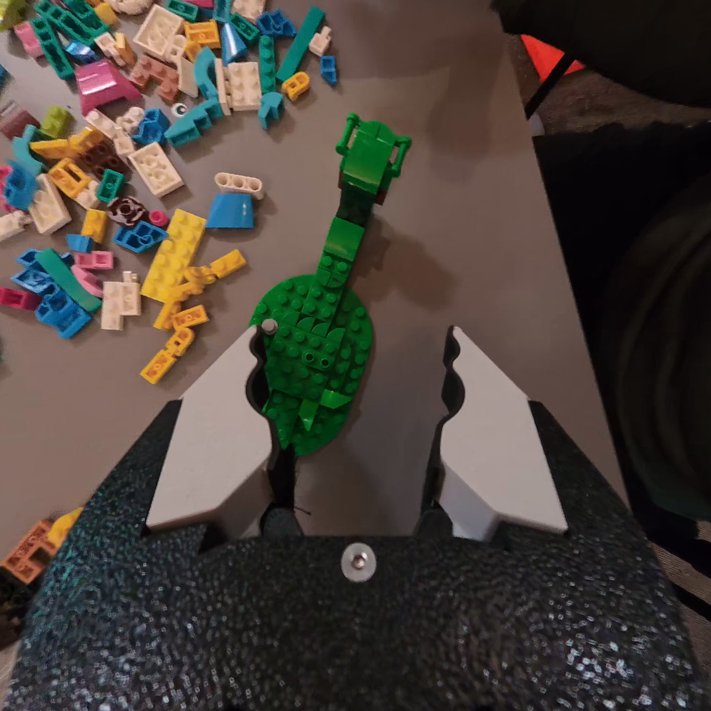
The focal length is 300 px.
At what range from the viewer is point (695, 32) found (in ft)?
0.544

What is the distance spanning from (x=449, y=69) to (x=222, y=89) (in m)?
0.129

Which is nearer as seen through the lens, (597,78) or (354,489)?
(354,489)

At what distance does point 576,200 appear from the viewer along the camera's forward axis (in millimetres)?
286

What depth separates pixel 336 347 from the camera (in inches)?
5.79

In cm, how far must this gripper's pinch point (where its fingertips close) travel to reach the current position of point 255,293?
5.7

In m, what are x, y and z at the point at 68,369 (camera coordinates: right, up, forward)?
(-0.143, -0.007, 0.149)

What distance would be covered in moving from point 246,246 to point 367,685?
0.169m

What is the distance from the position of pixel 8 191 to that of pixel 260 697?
0.732 ft

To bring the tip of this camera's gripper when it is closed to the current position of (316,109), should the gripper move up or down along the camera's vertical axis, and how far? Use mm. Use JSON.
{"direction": "up", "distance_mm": 123}

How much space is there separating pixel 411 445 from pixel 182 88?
22.3 cm

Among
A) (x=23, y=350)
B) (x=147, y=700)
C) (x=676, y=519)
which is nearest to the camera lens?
(x=147, y=700)

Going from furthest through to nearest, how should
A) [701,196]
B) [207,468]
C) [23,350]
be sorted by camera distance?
[701,196] > [23,350] > [207,468]

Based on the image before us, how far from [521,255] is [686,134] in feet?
0.894

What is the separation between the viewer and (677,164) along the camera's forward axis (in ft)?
0.873

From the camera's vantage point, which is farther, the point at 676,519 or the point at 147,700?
the point at 676,519

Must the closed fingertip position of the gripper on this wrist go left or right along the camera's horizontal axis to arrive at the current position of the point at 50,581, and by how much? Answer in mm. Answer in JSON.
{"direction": "left", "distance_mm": 52}

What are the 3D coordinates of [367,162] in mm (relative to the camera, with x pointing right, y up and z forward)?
(5, 78, 120)

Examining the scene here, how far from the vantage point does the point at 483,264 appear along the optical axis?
6.73 inches

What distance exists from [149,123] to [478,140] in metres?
0.180

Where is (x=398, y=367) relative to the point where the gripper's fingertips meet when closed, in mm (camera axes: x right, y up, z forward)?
(23, -22, 12)

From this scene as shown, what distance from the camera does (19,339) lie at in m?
0.148

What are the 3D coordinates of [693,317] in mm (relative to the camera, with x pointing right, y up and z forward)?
(233, 26, 206)

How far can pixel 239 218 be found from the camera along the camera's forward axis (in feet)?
0.506

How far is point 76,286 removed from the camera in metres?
0.145

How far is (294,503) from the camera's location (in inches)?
6.10

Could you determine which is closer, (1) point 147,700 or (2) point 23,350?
(1) point 147,700
